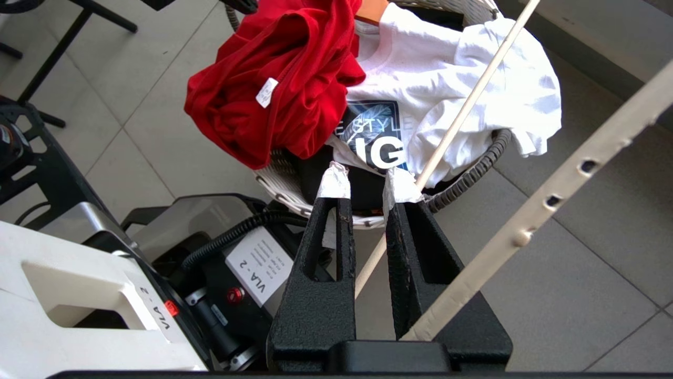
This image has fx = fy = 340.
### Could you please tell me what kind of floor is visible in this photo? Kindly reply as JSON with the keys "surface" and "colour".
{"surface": "tiled floor", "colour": "grey"}

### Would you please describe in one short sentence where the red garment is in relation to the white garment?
The red garment is to the left of the white garment.

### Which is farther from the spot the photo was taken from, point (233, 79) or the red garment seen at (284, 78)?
Point (233, 79)

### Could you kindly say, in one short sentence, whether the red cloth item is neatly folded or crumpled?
The red cloth item is crumpled.

